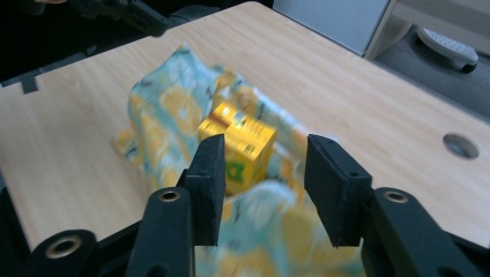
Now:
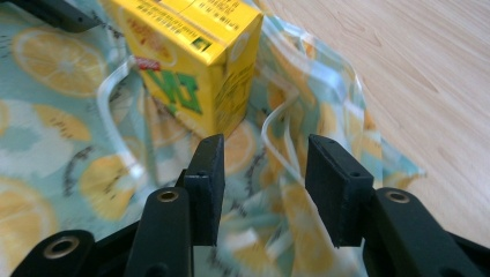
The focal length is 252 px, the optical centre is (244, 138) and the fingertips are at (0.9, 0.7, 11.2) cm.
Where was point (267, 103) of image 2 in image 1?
[279, 173]
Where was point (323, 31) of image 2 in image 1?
[309, 120]
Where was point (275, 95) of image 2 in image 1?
[285, 167]
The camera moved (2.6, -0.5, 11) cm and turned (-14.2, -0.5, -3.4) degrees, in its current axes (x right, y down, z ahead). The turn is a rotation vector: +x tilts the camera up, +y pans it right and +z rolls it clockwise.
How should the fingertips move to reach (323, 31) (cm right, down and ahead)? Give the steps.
Same point in image 1: (309, 120)
Lens distortion: small
With the camera's turn undone = (309, 120) rotated by (14.2, 0.5, 3.4) degrees = (318, 59)
Shift in y = 59 - 31 = 28 px
Pixels from centre = 59 - 138 = -79 px
Depth = (focal length × move down - pixels from centre × move ahead) / shift = (252 × (-0.5) - (-79) × 11) / 28 = (-126 - (-869)) / 28 = 743 / 28 = 26.5 cm
Right of the camera = (x - centre x) × depth / focal length = (323 - 244) × 26.5 / 252 = 8.3 cm
Down from the camera = (y - centre y) × depth / focal length = (31 - 138) × 26.5 / 252 = -11.3 cm
From the fingertips = (right, down, depth) - fingertips = (8.3, -11.3, 26.5) - (0.9, 0.7, 11.2) = (7.4, -12.0, 15.3) cm
Between the fingers? no
